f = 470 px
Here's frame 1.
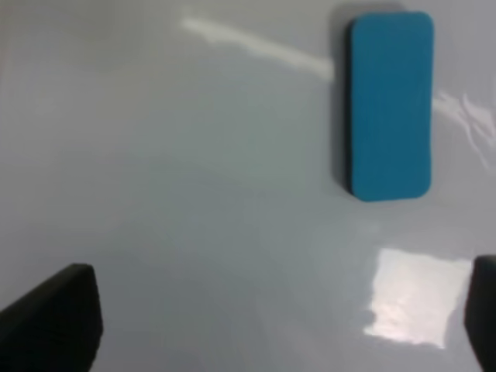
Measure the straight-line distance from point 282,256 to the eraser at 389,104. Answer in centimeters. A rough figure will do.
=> 12 centimetres
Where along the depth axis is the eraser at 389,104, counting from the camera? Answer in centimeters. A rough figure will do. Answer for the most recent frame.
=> 29 centimetres
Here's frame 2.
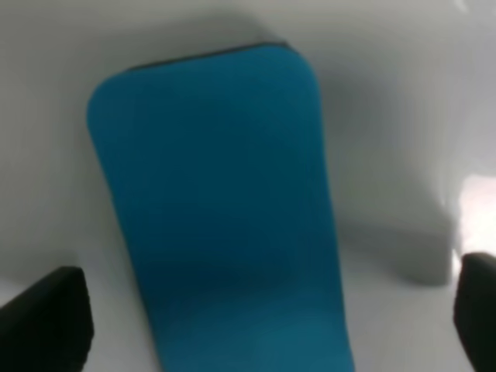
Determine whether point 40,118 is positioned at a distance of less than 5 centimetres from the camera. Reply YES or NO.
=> NO
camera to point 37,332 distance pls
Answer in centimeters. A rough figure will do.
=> 9 centimetres
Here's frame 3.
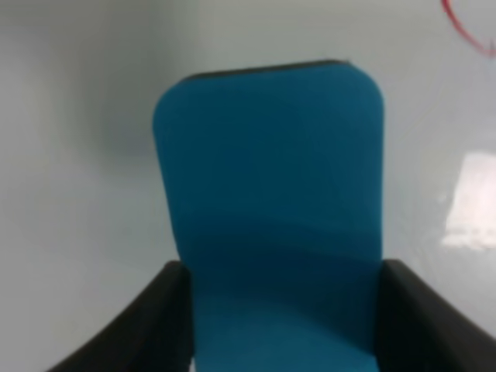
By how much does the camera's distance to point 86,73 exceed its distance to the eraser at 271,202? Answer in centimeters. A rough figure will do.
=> 10 centimetres
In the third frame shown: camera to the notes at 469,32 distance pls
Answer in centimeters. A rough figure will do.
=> 21 centimetres
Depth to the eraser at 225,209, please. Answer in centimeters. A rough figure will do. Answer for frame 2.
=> 11 centimetres
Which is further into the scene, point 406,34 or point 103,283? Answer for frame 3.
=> point 103,283
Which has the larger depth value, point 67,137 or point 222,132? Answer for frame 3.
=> point 67,137
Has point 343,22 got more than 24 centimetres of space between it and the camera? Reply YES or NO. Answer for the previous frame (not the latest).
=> NO
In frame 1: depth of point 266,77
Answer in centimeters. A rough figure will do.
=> 29 centimetres
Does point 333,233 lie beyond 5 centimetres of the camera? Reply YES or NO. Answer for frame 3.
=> YES
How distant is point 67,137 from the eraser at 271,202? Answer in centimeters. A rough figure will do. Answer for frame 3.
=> 15 centimetres
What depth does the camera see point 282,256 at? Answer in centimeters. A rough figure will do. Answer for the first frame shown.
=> 31 centimetres
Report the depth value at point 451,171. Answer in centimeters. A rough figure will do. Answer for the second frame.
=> 12 centimetres
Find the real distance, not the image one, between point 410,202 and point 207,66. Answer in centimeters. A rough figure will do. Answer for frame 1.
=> 16 centimetres
